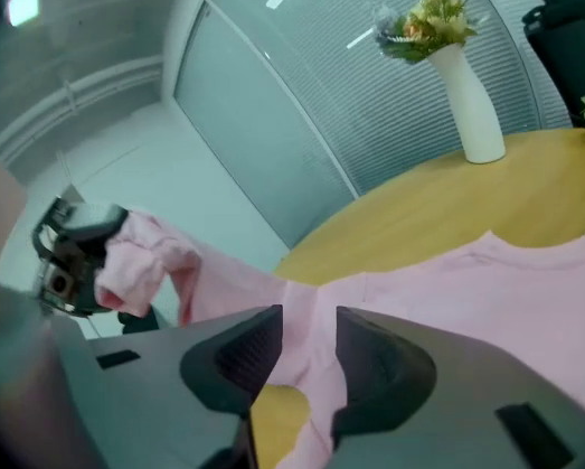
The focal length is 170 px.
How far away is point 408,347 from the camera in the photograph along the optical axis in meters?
0.049

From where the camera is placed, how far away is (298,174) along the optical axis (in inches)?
46.28

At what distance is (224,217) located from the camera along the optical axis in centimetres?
162.8

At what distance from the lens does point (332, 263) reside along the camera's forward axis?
309 mm

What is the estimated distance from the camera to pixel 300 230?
5.259 ft

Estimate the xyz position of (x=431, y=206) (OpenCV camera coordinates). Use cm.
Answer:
(24.4, -4.7, 23.9)

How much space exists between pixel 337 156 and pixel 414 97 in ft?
1.700

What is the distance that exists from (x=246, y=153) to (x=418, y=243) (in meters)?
1.438

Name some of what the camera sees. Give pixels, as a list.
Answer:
- black chair (568, 1)

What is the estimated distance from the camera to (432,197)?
25.1cm

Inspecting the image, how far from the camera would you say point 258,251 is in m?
1.777

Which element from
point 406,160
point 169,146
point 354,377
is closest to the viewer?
point 354,377

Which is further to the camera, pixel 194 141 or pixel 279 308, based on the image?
pixel 194 141

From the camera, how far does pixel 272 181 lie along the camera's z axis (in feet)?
4.517

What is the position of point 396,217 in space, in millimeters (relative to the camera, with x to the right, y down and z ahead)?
(198, -31, 285)

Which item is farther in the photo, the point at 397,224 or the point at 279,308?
the point at 397,224

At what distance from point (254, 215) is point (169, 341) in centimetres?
177.2

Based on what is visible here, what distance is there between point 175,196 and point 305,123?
52.62 inches
